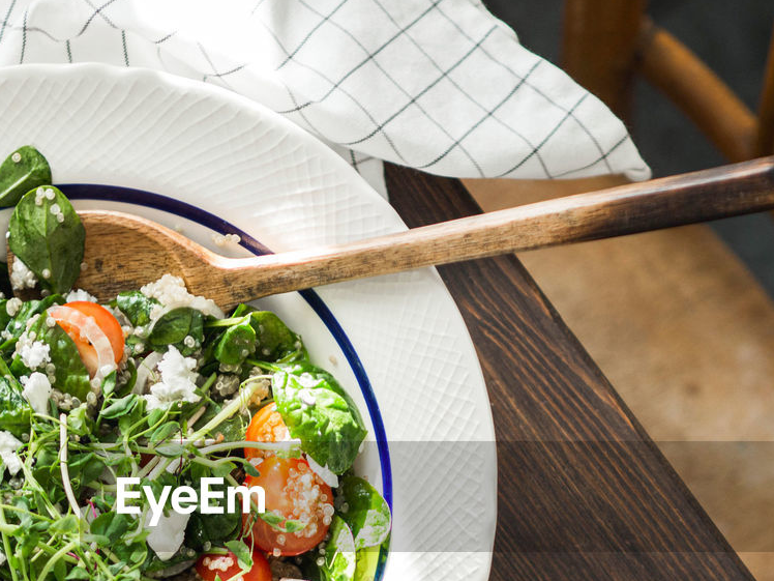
1. The crumbled feta cheese at (x=177, y=297) is how far from the cherry tomato half at (x=292, y=505)?
A. 11 inches
B. 6 inches
C. 19 inches
D. 3 inches
D. 3 inches
